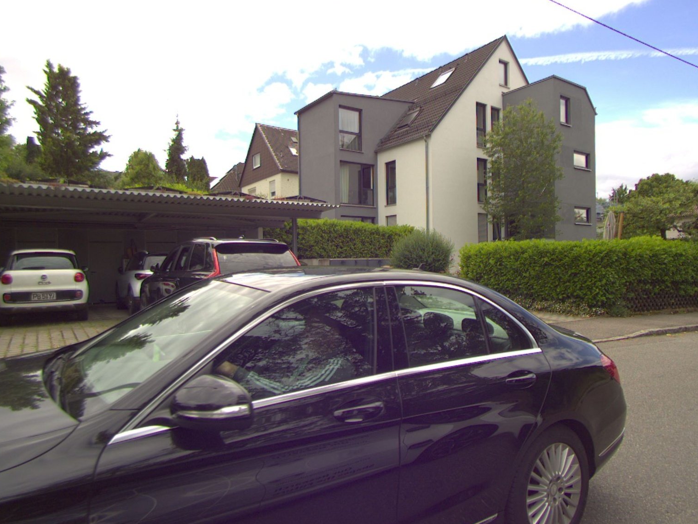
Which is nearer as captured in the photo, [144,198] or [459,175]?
[144,198]

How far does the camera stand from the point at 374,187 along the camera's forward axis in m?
25.9

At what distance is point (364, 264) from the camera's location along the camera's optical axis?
20091 millimetres

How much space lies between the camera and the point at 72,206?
1130 centimetres

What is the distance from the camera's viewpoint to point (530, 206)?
21.2 m

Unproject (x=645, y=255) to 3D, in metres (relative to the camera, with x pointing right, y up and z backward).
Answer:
(8.21, 0.18, -12.81)

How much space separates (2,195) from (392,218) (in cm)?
1797

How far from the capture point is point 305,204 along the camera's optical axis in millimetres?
14600

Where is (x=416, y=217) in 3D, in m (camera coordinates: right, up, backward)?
(3.44, 2.20, -23.29)

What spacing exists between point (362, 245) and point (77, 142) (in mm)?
20041

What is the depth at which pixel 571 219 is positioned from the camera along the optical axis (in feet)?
80.5

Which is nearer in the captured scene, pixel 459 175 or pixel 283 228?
pixel 283 228

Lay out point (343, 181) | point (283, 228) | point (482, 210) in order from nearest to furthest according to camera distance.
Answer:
point (283, 228) < point (482, 210) < point (343, 181)

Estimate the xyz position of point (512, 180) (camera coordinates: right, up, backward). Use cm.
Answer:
(756, 363, -2121)

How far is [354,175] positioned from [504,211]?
9.52 meters

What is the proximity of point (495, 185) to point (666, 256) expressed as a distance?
30.8ft

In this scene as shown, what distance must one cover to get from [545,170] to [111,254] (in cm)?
2063

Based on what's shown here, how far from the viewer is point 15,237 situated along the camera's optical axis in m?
13.8

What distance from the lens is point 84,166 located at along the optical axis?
27541mm

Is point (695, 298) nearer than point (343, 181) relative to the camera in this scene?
Yes

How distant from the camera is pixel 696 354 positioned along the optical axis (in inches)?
294

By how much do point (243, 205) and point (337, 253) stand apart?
7536 millimetres

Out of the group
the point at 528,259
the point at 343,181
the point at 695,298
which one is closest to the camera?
the point at 528,259
